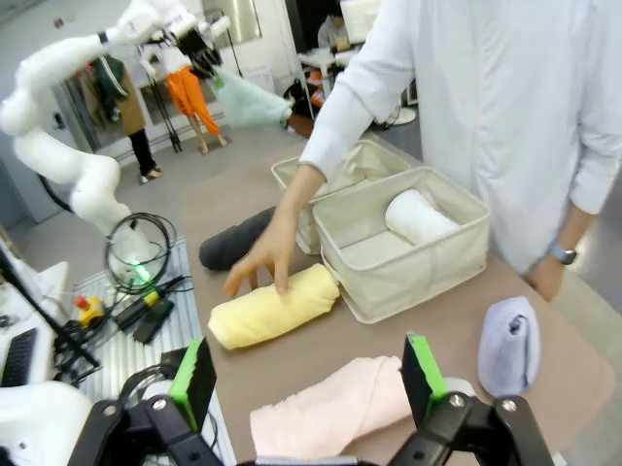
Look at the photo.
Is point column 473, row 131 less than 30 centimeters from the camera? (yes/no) No.
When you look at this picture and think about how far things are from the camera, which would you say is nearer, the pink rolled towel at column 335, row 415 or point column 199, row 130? The pink rolled towel at column 335, row 415 is in front.
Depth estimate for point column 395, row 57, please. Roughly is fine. That's 60 centimeters.
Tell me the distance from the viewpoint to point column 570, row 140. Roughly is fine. 45 centimeters.
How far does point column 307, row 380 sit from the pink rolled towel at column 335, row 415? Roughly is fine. Approximately 13 centimeters.
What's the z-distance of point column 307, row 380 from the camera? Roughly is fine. I'd estimate 54 centimeters.
